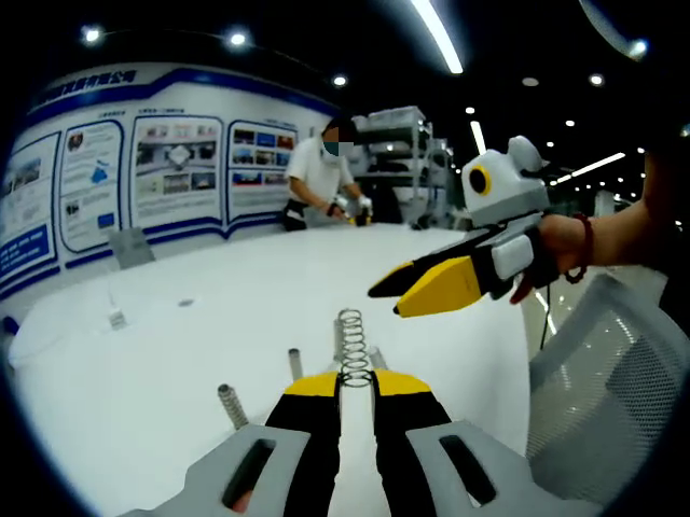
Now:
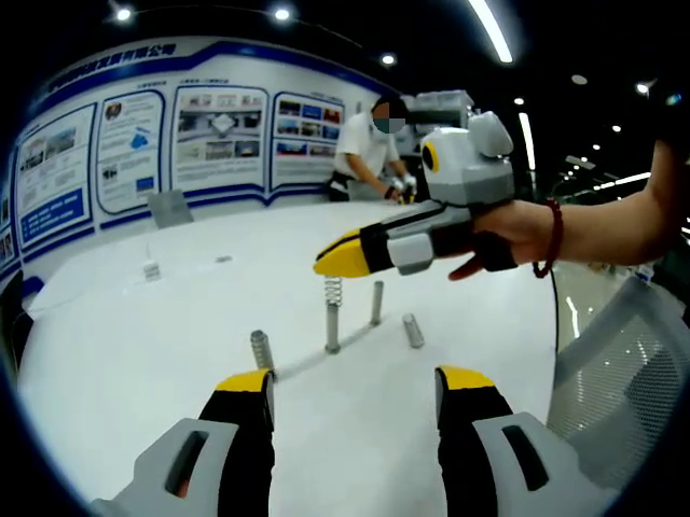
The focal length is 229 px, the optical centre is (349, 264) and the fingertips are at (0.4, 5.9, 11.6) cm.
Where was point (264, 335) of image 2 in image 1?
[230, 389]
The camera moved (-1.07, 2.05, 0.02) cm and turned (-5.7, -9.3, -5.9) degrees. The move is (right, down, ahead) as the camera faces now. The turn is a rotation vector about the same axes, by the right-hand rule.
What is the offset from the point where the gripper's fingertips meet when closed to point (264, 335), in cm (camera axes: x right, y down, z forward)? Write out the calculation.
Match in image 1: (230, 389)
Lens distortion: too large to triangulate
Depth by eye ≈ 17.4 cm
Right of the camera ≈ -7.1 cm
Down from the camera ≈ 5.9 cm
Offset = (right, down, depth) - fingertips = (-7.1, 5.9, 17.4) - (0.4, 5.9, 11.6) = (-7.5, 0.0, 5.8) cm
If I closed now, would that point be between the fingertips? no
